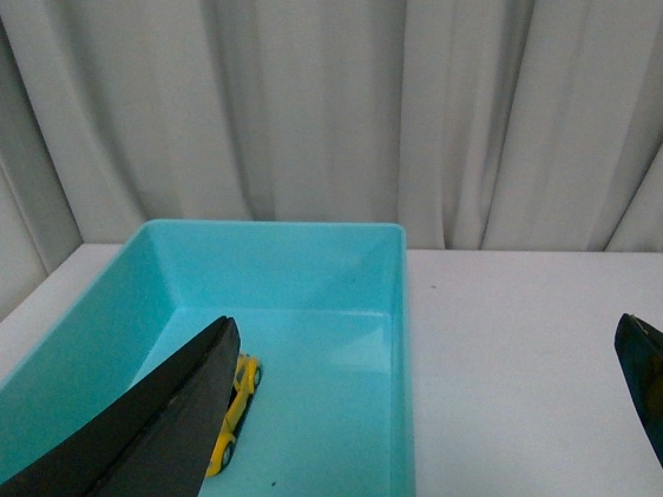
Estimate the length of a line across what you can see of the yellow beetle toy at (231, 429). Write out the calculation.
Real span ≈ 8.8 cm
Opposite edges: (220, 472), (252, 355)
Apparent span = √((252 - 220)² + (472 - 355)²) = 121 px
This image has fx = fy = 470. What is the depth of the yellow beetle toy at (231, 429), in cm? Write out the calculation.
Depth = focal length · real span / apparent span = 470 · 8.8 / 121 = 34.2 cm
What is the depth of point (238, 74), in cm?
45.6
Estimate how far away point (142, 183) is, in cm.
51.4
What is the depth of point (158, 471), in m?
0.071
